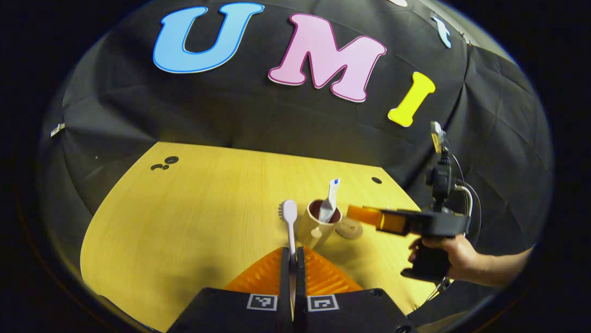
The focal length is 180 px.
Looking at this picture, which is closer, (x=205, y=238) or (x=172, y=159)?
(x=205, y=238)

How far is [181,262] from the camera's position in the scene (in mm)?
233

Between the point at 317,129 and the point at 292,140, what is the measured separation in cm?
10.5

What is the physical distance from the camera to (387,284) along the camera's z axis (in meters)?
0.278

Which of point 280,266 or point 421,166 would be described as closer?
point 280,266

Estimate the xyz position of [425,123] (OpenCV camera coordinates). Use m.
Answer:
(0.633, -0.249, 0.648)

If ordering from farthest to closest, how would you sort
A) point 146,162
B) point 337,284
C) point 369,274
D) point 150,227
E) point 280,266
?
point 146,162
point 369,274
point 150,227
point 280,266
point 337,284

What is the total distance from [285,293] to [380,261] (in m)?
0.409

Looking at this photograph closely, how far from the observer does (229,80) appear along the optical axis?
1.444ft

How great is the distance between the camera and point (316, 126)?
619 mm

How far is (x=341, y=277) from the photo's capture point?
3.35 inches

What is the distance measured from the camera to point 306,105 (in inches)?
21.75

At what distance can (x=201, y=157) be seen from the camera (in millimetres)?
561

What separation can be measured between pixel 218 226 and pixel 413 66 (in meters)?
0.897

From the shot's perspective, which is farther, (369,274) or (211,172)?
(211,172)

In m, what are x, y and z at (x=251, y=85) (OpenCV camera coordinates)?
(-0.133, -0.283, 0.469)

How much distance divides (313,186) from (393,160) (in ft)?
1.669

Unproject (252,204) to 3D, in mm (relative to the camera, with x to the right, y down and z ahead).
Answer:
(-115, 112, 438)

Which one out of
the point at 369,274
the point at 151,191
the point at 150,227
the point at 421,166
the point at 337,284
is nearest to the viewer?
the point at 337,284

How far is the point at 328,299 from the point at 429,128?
95.2cm

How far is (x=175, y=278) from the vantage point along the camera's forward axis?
196mm

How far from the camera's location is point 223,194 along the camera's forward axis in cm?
44.0

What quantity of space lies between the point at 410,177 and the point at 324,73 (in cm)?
82.5
